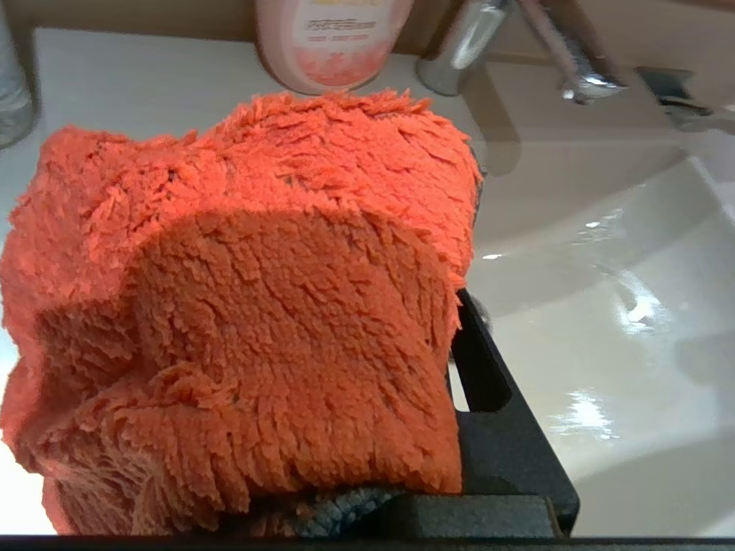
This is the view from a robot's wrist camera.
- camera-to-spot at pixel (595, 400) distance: 19in
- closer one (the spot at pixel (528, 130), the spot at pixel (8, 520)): the spot at pixel (8, 520)
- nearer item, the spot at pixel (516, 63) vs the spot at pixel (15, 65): the spot at pixel (15, 65)
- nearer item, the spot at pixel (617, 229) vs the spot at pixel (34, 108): the spot at pixel (34, 108)
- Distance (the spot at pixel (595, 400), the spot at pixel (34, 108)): 21in
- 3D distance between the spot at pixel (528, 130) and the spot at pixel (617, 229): 7in
